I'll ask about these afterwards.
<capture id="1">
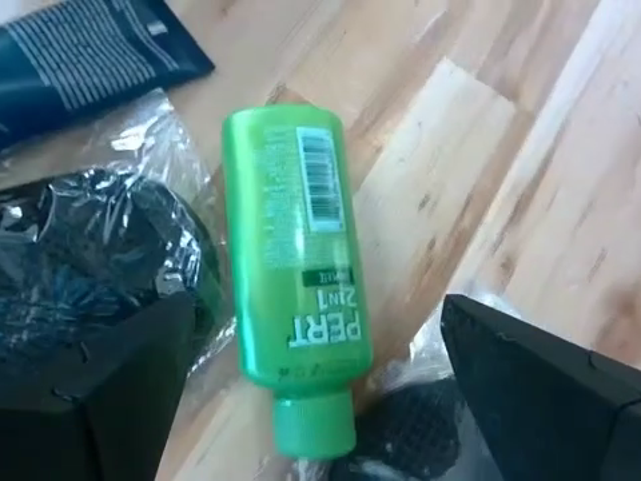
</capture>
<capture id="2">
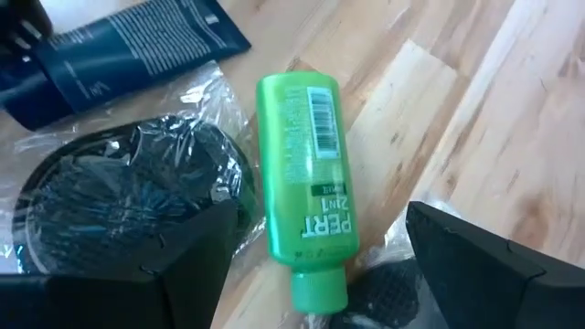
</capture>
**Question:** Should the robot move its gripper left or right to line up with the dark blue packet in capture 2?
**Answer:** left

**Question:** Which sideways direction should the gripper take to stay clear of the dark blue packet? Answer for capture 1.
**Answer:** right

